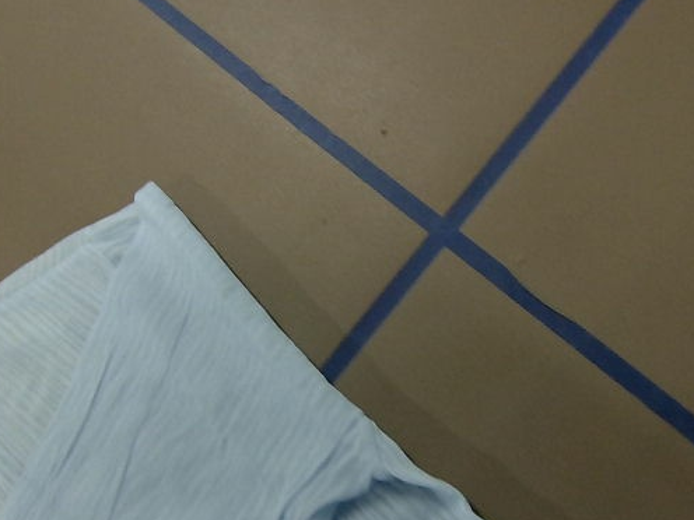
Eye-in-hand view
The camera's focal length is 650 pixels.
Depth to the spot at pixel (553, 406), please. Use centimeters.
Looks like 28.3 centimeters.
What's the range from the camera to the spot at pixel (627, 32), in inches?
12.0 inches from the camera.
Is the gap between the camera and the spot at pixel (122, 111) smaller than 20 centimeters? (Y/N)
N
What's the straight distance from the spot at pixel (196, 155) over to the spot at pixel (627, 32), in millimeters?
I get 230 millimeters.
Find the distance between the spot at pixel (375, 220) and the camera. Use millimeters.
It's roughly 324 millimeters from the lens.
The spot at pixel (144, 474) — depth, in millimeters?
Approximately 328 millimeters.
